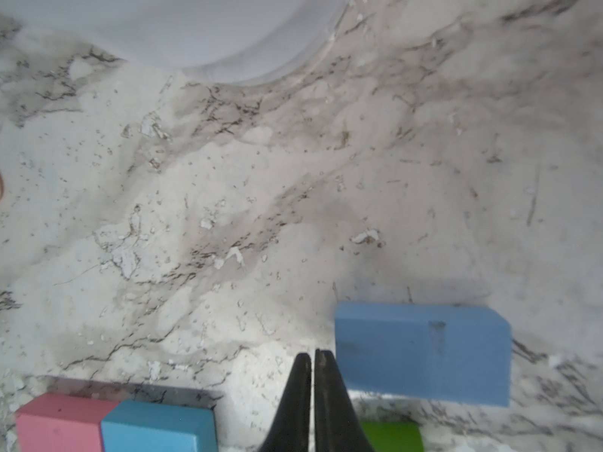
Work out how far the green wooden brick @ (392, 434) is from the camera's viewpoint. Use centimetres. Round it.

11 centimetres

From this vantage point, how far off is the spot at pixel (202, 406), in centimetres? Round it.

13 centimetres

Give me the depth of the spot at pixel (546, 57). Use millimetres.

86 millimetres

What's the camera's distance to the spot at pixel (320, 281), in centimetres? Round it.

11 centimetres

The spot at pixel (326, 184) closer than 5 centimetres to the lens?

no

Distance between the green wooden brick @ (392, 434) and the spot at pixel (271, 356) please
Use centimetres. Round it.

6 centimetres

